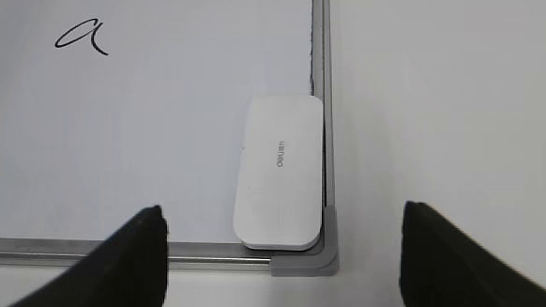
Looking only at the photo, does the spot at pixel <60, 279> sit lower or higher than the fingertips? lower
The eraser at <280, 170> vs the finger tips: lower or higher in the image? higher
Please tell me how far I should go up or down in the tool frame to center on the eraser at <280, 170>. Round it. 0.08 m down
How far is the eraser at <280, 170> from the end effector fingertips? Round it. 0.21 m
